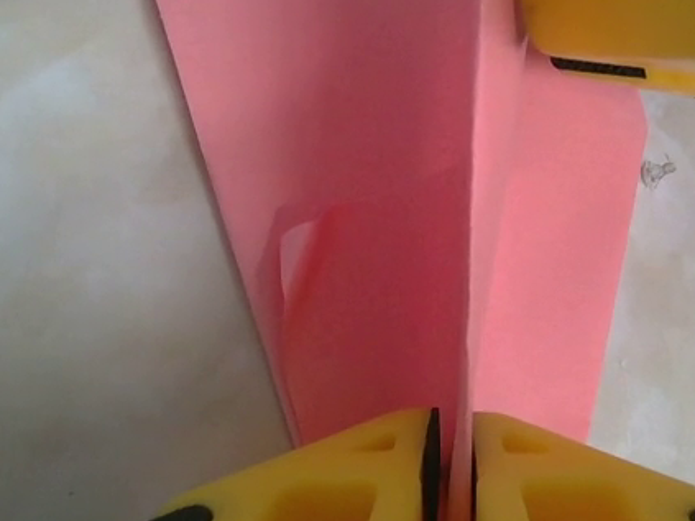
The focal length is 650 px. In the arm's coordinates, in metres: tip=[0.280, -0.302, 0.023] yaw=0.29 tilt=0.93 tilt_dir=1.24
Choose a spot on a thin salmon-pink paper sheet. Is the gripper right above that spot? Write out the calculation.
Thin salmon-pink paper sheet: at (426, 191)
Where the gripper would land: (413, 436)
Error right in the image ≈ -0.005 m, after correcting for the viewing angle (in raw pixels, the point is right of the landing spot)
Error up in the image ≈ 0.037 m
Image right, in the arm's axes = (cos(yaw), sin(yaw)) = (cos(0.29), sin(0.29)) = (0.958, 0.286)
Image up, in the arm's axes = (-sin(yaw), cos(yaw)) = (-0.286, 0.958)
Move = error right × image right + error up × image up = -0.005 × (0.958, 0.286) + 0.037 × (-0.286, 0.958) = (-0.015, 0.034) m
Goal = tip + move = (0.280, -0.302) + (-0.015, 0.034) = (0.265, -0.268) m
Distance to move = √((-0.015)² + 0.034²) = 0.037 m
Lined up (within 0.02 m)? 0.037 ≥ 0.02, so no
